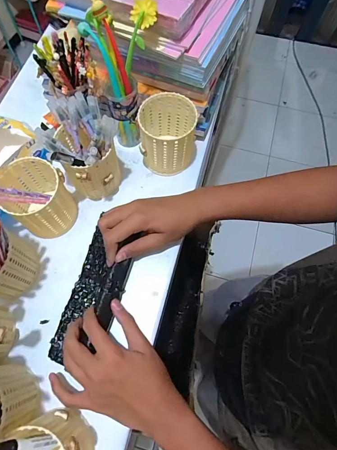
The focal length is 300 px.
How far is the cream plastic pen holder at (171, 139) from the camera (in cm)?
46.8
